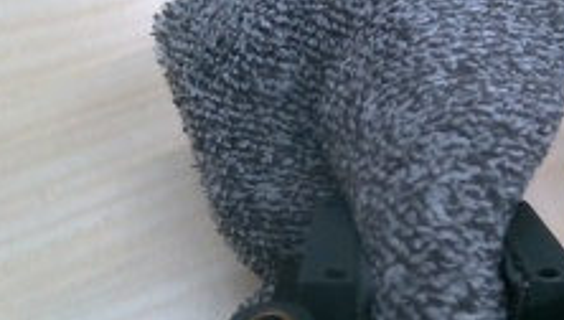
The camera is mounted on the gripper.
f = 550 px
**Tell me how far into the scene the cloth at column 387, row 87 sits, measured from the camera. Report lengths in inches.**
3 inches.

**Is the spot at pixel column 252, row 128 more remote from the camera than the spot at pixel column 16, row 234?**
No.

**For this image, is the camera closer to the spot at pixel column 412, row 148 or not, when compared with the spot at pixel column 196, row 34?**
Yes.

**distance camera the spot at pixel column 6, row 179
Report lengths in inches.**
6 inches.

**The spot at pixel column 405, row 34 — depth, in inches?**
3 inches.

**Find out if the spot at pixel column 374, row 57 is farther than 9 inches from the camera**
No.

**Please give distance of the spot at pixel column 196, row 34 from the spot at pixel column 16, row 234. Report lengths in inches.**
3 inches.

